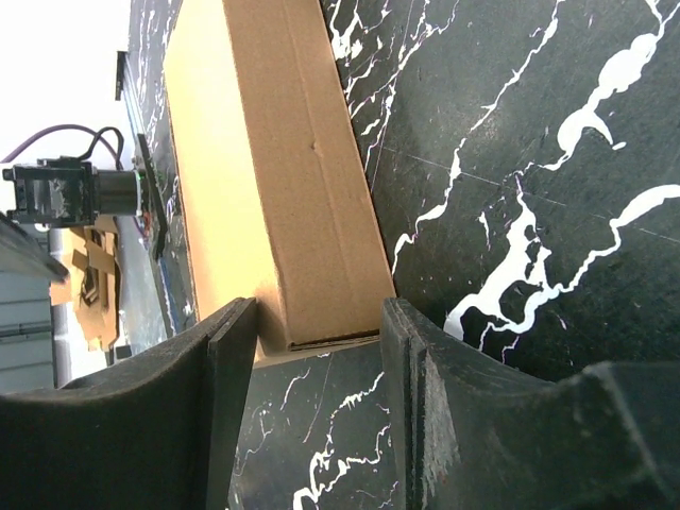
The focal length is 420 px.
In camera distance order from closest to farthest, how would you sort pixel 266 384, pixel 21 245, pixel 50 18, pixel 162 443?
pixel 162 443, pixel 21 245, pixel 266 384, pixel 50 18

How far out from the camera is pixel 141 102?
0.60m

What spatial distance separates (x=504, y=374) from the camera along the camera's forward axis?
0.252 feet

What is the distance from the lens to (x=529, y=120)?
0.12 meters

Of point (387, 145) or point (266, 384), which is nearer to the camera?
point (387, 145)

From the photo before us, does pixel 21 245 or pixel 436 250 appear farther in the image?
pixel 21 245

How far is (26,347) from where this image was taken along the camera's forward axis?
7.127 feet

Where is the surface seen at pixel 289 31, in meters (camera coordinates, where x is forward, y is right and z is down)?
(0.178, -0.022, -0.098)

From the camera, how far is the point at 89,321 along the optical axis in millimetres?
1106

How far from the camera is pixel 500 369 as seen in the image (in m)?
0.08

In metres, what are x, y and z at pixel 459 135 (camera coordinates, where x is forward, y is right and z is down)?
(0.135, 0.038, -0.040)

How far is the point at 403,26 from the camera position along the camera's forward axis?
0.500 ft

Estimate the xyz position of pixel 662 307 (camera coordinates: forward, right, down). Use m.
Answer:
(0.091, 0.071, 0.011)

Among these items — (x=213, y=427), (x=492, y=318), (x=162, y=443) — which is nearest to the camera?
(x=162, y=443)

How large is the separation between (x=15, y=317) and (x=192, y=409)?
274.1cm

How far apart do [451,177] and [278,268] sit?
0.07 meters

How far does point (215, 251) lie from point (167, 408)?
0.12 m

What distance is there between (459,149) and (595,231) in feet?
0.16

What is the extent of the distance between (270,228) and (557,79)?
0.312 ft

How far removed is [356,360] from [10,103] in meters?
0.83

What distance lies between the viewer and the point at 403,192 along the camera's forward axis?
0.518ft

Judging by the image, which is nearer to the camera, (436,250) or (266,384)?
(436,250)

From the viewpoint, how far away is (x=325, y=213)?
0.16 meters
